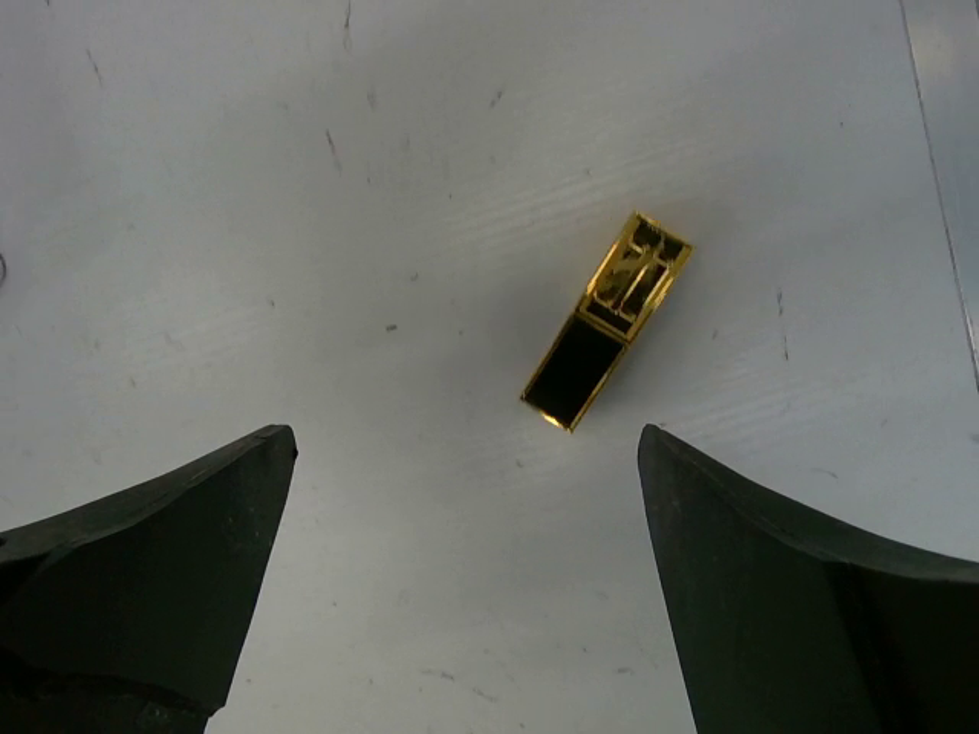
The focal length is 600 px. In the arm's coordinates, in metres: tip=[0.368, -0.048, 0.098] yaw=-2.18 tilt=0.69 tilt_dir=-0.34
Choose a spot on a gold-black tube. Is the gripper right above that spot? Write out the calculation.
Gold-black tube: at (606, 320)
Spot straight below the gripper: (520, 371)
Error right in the picture ≈ 0.031 m
Error up in the picture ≈ 0.023 m
Picture right, in the arm's axes = (cos(yaw), sin(yaw)) = (cos(-2.18), sin(-2.18)) = (-0.572, -0.820)
Picture up, in the arm's axes = (-sin(yaw), cos(yaw)) = (0.820, -0.572)
Move = error right * picture right + error up * picture up = 0.031 * (-0.572, -0.820) + 0.023 * (0.820, -0.572) = (0.001, -0.039) m
New position = tip + move = (0.368, -0.048) + (0.001, -0.039) = (0.369, -0.087) m
Distance to move = sqrt(0.001^2 + (-0.039)^2) = 0.039 m
Lined up (within 0.02 m)? 0.039 >= 0.02, so no
